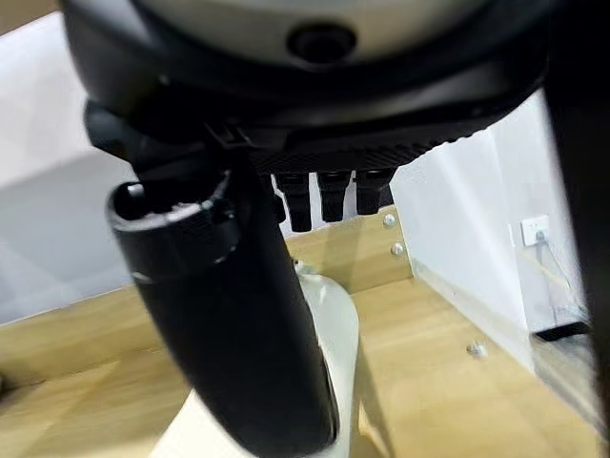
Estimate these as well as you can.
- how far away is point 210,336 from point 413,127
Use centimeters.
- about 6.1 cm
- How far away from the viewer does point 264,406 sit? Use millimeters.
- about 76 mm
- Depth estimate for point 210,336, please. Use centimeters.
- about 6.3 cm
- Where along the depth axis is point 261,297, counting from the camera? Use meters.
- about 0.064 m
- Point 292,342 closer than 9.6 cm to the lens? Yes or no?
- yes
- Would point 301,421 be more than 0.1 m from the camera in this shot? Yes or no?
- no
